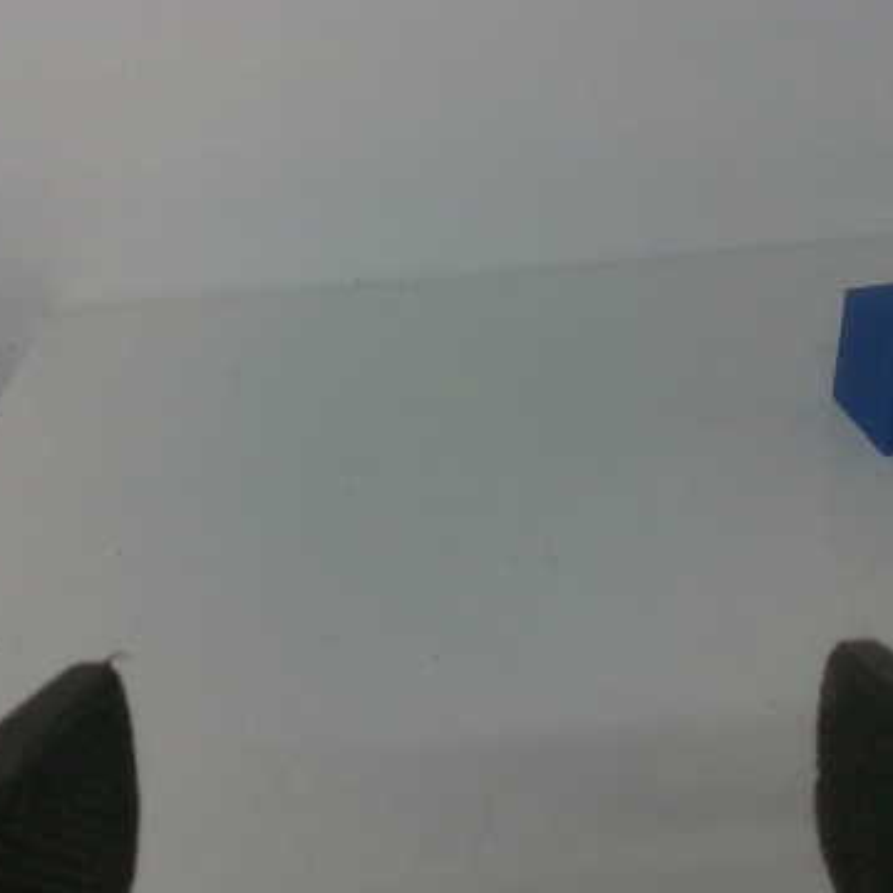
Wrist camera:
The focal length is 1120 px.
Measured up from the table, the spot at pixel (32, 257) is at 30 millimetres.
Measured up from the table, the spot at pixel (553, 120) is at 80 millimetres.
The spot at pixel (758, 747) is 0 millimetres above the table.
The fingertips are 159 millimetres off the table.
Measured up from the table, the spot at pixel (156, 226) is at 42 millimetres.
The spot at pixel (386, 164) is 65 millimetres above the table.
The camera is 250 millimetres above the table.
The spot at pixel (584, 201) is 35 millimetres above the table.
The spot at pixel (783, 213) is 18 millimetres above the table.
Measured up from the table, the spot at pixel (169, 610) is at 0 millimetres.
